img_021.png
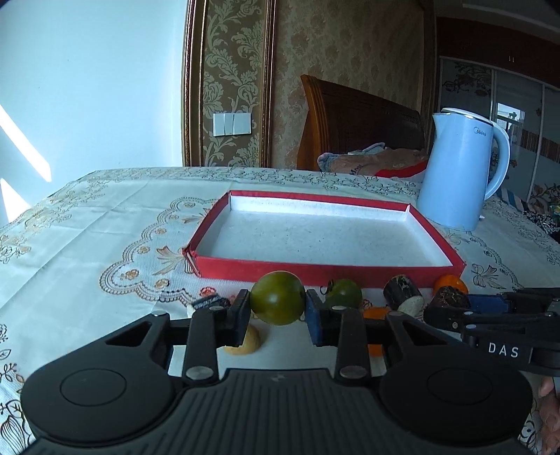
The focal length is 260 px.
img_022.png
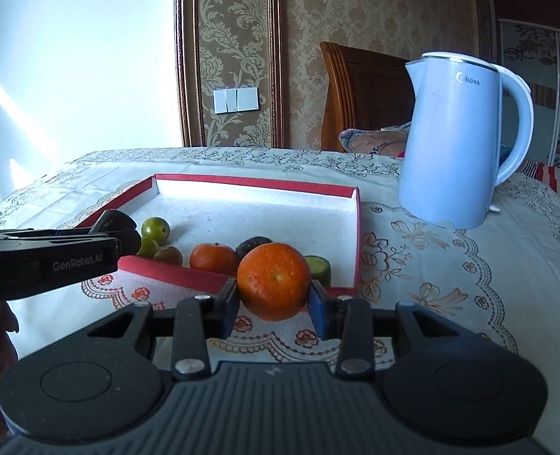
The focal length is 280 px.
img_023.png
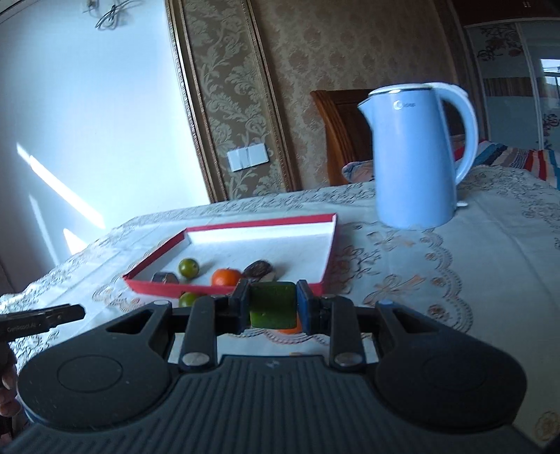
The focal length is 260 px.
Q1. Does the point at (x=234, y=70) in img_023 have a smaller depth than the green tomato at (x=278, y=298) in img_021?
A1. Nope.

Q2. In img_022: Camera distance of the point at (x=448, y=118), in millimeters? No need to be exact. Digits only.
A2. 292

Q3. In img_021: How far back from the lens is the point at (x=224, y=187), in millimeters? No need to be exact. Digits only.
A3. 530

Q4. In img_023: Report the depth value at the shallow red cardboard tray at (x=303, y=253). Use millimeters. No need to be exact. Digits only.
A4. 393

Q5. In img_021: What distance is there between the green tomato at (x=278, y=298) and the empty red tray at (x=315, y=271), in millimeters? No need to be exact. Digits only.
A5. 124

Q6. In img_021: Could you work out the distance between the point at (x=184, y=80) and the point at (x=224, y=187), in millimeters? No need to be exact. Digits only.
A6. 542

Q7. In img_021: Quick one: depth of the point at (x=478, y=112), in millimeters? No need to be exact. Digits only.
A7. 2410

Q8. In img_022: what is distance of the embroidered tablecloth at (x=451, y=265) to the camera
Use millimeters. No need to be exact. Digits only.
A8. 263

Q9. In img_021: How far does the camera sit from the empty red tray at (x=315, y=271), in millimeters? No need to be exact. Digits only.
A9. 255

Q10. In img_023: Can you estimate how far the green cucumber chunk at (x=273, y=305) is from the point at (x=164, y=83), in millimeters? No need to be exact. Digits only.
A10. 1142

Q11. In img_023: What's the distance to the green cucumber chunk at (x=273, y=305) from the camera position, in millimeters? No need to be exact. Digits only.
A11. 125

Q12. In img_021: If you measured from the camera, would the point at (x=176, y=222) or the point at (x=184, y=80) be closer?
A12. point at (x=176, y=222)

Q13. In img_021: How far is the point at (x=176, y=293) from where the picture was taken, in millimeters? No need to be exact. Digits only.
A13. 248

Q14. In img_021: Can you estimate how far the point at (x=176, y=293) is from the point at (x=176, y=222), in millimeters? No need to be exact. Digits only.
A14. 172

